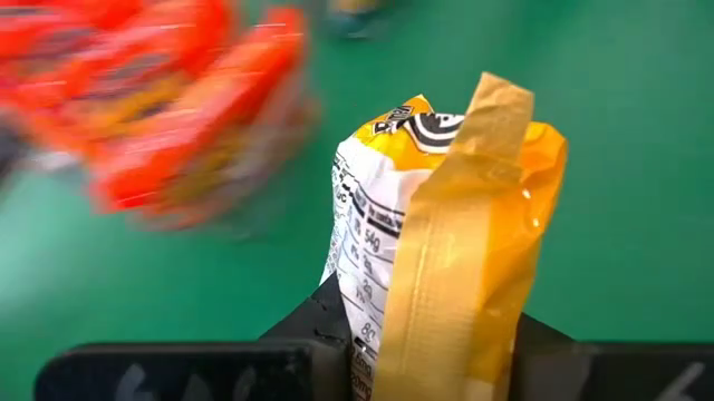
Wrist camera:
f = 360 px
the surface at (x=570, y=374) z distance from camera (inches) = 1.4
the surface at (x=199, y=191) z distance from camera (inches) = 9.3
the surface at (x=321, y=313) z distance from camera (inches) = 2.7
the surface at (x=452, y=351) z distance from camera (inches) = 2.3
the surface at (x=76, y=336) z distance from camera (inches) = 10.9
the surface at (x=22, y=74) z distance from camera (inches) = 8.6
